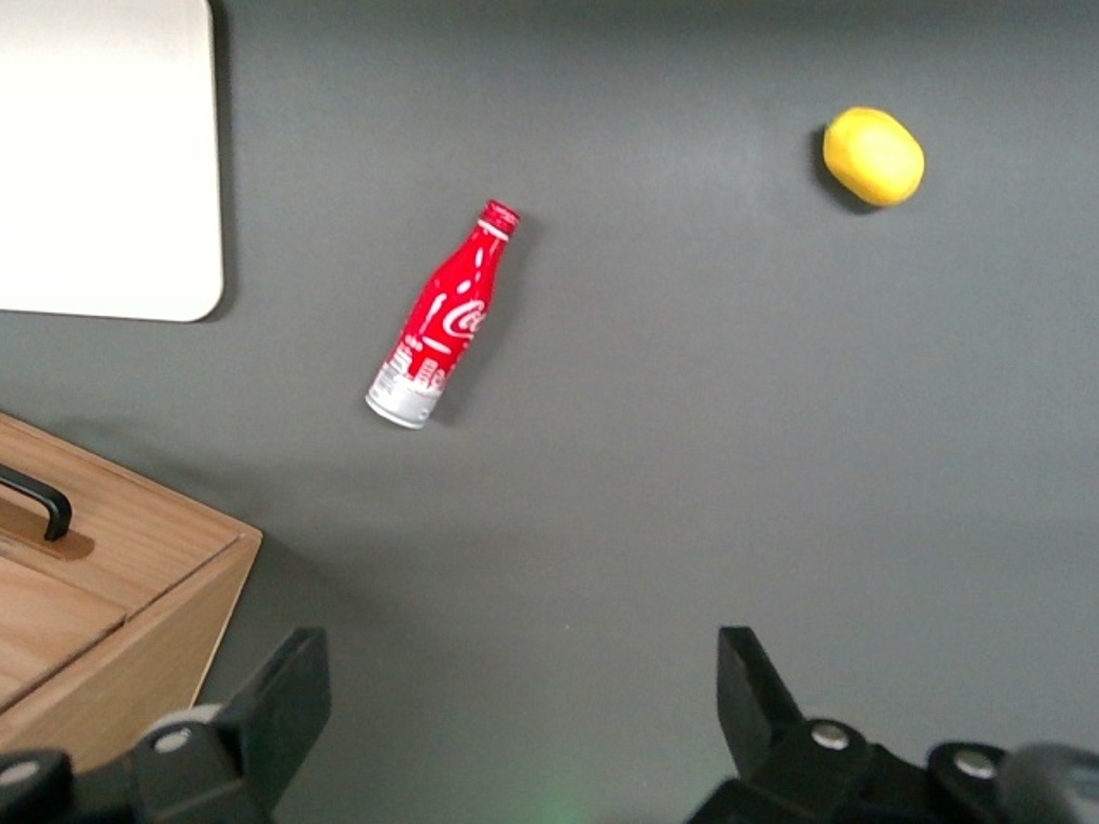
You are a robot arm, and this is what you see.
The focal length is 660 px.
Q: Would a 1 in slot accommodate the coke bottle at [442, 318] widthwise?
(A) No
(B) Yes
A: (A)
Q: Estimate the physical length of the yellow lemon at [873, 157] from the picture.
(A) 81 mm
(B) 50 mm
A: (A)
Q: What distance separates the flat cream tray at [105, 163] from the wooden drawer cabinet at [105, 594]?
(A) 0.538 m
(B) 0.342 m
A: (B)
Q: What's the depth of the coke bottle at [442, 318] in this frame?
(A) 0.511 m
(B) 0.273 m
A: (A)
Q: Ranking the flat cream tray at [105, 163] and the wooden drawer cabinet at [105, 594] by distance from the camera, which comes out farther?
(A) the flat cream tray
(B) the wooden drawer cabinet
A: (A)
